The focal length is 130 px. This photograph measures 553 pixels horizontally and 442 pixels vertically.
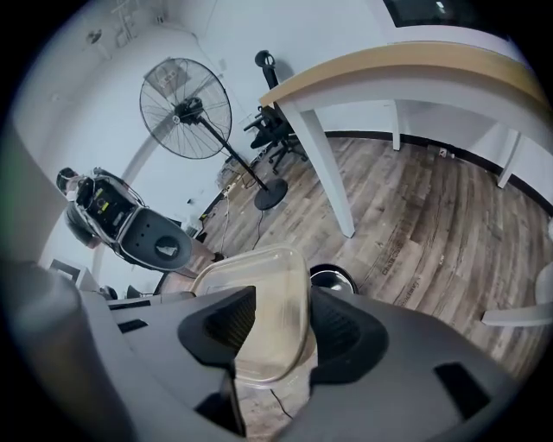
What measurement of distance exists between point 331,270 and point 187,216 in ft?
8.401

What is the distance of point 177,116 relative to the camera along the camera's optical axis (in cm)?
69.2

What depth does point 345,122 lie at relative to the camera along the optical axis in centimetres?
122.6

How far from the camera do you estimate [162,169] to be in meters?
1.670

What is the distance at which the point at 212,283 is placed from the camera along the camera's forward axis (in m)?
0.153

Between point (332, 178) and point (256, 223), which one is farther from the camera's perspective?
point (256, 223)

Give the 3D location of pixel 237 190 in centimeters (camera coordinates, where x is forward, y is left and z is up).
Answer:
(207.5, 65.6, 57.1)

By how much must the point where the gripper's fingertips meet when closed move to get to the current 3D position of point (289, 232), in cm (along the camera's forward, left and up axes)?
(95.5, -10.7, -0.6)

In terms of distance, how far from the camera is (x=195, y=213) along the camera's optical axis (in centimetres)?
228.4

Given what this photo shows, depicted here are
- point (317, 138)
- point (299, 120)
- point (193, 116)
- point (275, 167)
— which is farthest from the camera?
point (275, 167)

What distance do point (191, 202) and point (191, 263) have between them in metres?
1.098

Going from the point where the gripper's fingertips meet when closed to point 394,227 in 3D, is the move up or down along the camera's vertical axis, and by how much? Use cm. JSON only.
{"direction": "up", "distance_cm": 4.1}

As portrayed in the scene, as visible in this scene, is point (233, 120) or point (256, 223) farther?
point (233, 120)

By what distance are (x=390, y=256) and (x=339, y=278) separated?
371mm

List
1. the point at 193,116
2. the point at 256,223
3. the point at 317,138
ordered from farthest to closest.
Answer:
1. the point at 256,223
2. the point at 193,116
3. the point at 317,138

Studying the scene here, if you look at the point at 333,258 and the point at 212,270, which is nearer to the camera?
the point at 212,270

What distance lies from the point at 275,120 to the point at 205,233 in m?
1.937

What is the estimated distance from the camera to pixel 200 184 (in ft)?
7.006

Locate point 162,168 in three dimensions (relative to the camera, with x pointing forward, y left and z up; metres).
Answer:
(1.673, 1.866, 0.925)

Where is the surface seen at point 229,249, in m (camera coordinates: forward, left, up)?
(1.411, 0.532, -0.272)

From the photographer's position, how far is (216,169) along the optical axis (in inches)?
85.74

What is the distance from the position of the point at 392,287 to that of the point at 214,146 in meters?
1.599

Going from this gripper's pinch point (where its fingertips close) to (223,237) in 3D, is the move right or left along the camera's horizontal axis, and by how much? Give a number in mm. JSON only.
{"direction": "left", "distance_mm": 681}

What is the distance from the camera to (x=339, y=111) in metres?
1.158

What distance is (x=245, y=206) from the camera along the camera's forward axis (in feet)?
5.614

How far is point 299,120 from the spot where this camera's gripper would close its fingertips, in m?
0.365

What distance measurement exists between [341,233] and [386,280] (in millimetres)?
386
